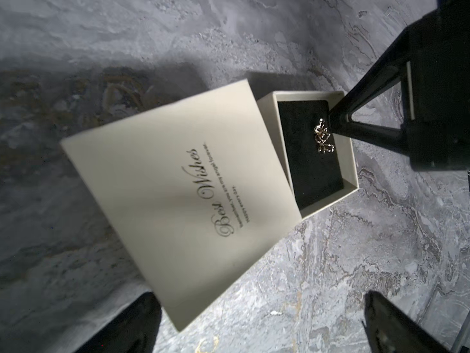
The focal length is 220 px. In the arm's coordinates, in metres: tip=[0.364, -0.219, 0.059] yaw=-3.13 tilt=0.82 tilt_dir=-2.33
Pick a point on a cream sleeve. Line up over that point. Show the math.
Cream sleeve: pixel (176, 201)
Where the gripper would land: (217, 276)
Gap right in the image ≈ -0.036 m
Gap up in the image ≈ 0.042 m
Image right, in the arm's axes = (cos(yaw), sin(yaw)) = (cos(-3.13), sin(-3.13)) = (-1.000, -0.012)
Image up, in the arm's axes = (-sin(yaw), cos(yaw)) = (0.012, -1.000)
Move = gap right × image right + gap up × image up = -0.036 × (-1.000, -0.012) + 0.042 × (0.012, -1.000) = (0.037, -0.042) m
Target = tip + move = (0.364, -0.219) + (0.037, -0.042) = (0.401, -0.261) m
Length of the move = √(0.037² + (-0.042)²) = 0.056 m
Lined up before moving (within 0.02 m)? 0.056 ≥ 0.02, so no
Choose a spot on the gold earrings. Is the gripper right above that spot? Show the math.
Gold earrings: pixel (323, 140)
Where the gripper would land: (217, 276)
Gap right in the image ≈ 0.082 m
Gap up in the image ≈ 0.089 m
Image right, in the arm's axes = (cos(yaw), sin(yaw)) = (cos(-3.13), sin(-3.13)) = (-1.000, -0.012)
Image up, in the arm's axes = (-sin(yaw), cos(yaw)) = (0.012, -1.000)
Move = gap right × image right + gap up × image up = 0.082 × (-1.000, -0.012) + 0.089 × (0.012, -1.000) = (-0.081, -0.090) m
Target = tip + move = (0.364, -0.219) + (-0.081, -0.090) = (0.283, -0.309) m
Length of the move = √((-0.081)² + (-0.090)²) = 0.121 m
Lined up (within 0.02 m)? 0.121 ≥ 0.02, so no
